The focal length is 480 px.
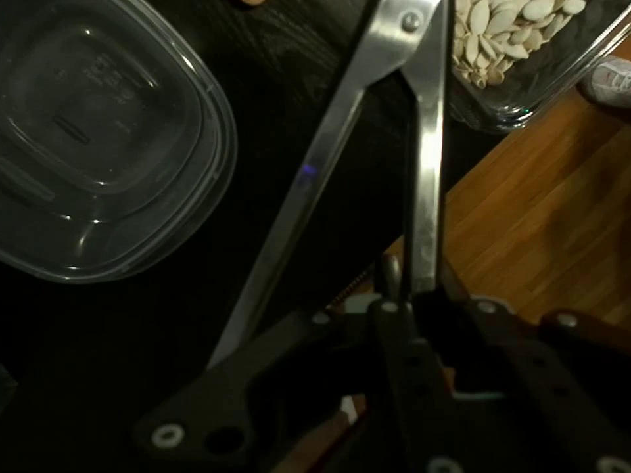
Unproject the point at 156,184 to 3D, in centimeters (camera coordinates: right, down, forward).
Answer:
(-11.0, -3.6, 33.4)

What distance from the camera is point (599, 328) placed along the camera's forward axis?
11.7 cm

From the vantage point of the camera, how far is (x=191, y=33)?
1.033ft

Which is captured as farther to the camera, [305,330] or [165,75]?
[165,75]

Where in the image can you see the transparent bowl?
(94,109)

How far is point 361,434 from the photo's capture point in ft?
0.284

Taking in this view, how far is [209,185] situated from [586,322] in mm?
209

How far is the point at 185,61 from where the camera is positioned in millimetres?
248

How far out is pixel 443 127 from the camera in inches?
5.45

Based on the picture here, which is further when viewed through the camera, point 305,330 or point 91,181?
point 91,181

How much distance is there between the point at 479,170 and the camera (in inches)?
49.73

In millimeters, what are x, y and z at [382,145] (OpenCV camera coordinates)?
(51, -70, 370)

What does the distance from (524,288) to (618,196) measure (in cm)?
36.8

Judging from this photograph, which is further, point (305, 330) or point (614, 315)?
point (614, 315)

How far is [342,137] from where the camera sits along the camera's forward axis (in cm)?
13.9

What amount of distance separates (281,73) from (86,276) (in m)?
0.184

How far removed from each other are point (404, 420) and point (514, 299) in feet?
5.049

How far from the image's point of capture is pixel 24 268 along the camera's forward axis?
0.279 m
